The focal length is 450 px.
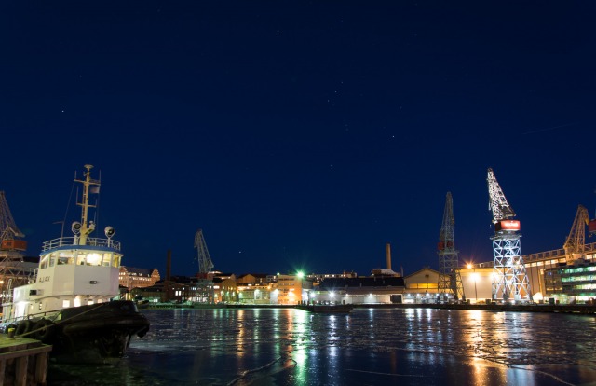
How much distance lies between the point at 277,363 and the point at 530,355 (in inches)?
657

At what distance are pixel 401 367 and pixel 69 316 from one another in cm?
2086

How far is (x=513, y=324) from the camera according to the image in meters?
61.2

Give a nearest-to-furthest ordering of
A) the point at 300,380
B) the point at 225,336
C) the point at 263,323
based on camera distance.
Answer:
the point at 300,380 < the point at 225,336 < the point at 263,323

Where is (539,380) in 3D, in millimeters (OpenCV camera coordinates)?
(11434, 8878, 21125)

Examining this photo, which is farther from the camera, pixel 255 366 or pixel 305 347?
pixel 305 347

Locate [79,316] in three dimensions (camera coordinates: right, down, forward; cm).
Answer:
(-1361, 769, 2783)

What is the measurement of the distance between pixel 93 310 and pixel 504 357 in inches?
1028

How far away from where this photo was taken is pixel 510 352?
30562mm

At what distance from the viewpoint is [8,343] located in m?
20.1

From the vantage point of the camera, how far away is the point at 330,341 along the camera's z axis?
3991 cm

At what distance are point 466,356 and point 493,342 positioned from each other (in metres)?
9.93

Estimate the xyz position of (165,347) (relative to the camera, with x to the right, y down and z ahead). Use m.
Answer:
(-10.90, 12.66, 36.69)

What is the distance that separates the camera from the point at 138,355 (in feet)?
103

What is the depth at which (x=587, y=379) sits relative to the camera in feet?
69.8

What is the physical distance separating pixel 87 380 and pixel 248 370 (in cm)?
823

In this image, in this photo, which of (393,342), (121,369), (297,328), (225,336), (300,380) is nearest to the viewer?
(300,380)

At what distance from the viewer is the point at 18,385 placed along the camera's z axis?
19000mm

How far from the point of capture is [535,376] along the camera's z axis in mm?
22219

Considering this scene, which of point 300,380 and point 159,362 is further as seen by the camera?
point 159,362

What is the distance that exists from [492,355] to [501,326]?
31700mm

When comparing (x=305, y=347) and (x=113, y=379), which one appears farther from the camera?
(x=305, y=347)

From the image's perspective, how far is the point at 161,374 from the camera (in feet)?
79.2
